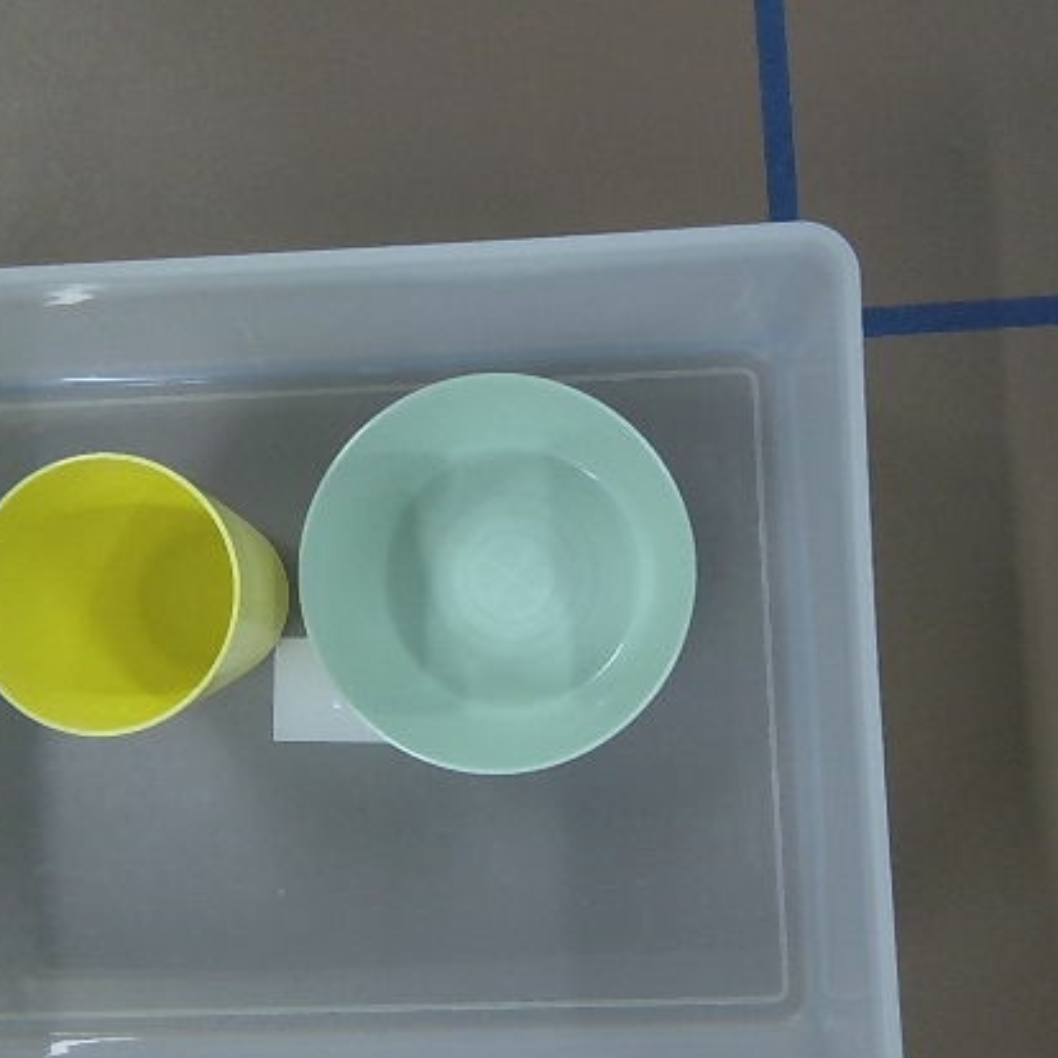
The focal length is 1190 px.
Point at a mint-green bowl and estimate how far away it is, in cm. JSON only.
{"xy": [502, 604], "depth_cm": 40.0}
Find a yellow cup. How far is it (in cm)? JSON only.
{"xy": [103, 594], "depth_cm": 38.1}
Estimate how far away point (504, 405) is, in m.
0.372
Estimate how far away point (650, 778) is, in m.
0.397
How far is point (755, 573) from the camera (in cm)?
39.9
